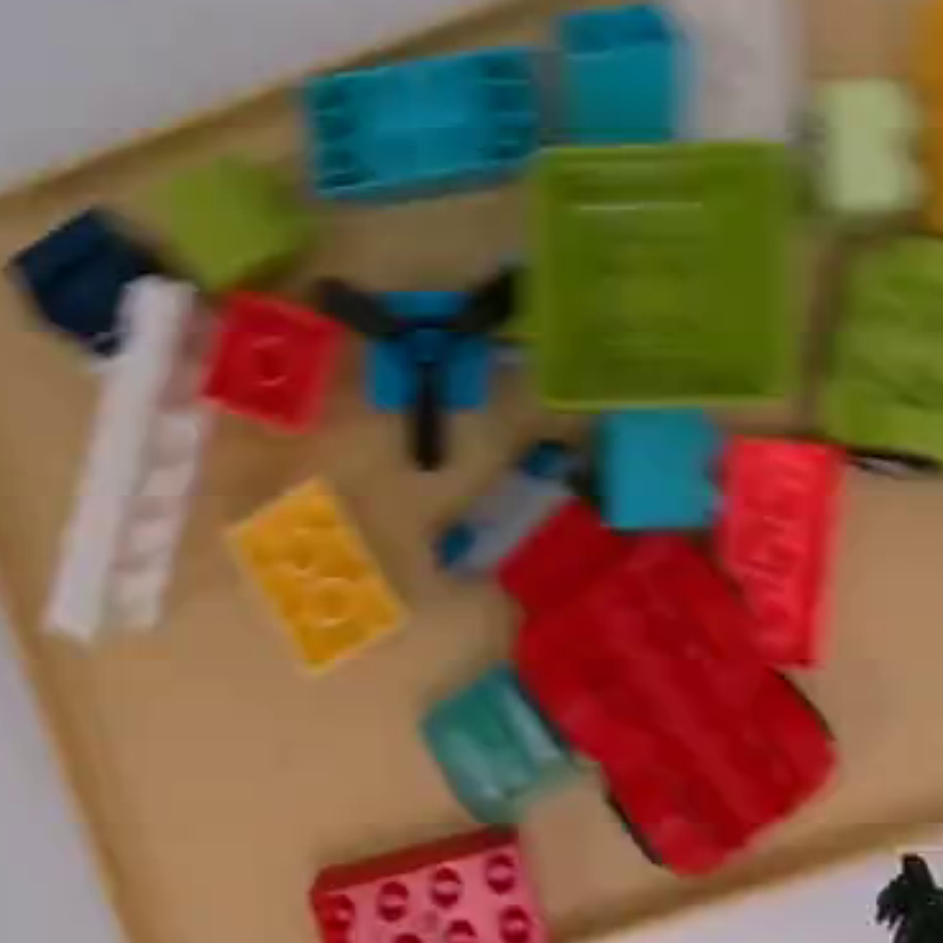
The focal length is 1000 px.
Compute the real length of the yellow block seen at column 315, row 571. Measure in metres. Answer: Maybe 0.048 metres.
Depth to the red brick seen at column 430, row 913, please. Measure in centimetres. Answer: I'd say 28.7 centimetres.
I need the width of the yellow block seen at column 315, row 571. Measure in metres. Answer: Just about 0.033 metres.
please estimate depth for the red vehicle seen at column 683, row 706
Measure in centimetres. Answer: Depth: 26.7 centimetres.
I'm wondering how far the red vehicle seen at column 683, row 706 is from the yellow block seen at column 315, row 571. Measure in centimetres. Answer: The distance is about 10.6 centimetres.
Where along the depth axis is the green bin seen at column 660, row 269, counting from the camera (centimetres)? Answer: Its depth is about 26.5 centimetres.
